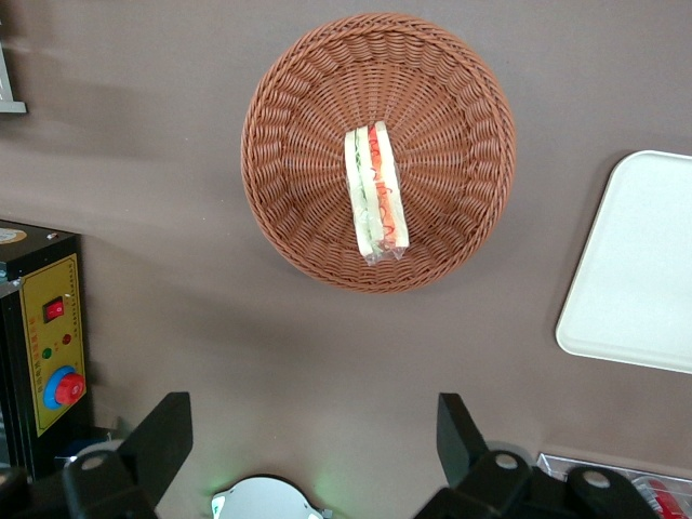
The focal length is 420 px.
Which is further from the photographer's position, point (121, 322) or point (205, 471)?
point (205, 471)

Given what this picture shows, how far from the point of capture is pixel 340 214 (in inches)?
20.30

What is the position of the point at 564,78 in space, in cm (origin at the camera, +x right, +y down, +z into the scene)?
(23.4, -20.2, 45.1)

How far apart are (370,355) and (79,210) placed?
0.438 metres

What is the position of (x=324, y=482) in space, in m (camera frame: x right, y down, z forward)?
(-0.039, 0.354, 0.679)

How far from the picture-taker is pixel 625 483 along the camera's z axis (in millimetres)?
96

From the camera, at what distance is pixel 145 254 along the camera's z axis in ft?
1.861

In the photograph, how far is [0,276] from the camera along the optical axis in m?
0.448

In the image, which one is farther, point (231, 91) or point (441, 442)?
point (231, 91)

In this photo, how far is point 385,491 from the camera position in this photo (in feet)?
2.211

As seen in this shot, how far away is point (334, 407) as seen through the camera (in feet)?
2.054

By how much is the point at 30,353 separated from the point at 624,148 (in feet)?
2.417

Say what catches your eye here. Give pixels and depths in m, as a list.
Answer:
- yellow panel (44, 346): 0.526 m
- tray (638, 270): 0.514 m
- basket (293, 129): 0.488 m
- sandwich (375, 193): 0.424 m

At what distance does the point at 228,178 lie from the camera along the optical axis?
522 millimetres

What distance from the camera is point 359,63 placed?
18.15 inches

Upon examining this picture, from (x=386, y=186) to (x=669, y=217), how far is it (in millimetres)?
346

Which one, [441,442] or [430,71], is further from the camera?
[430,71]

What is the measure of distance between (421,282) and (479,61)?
0.782 feet
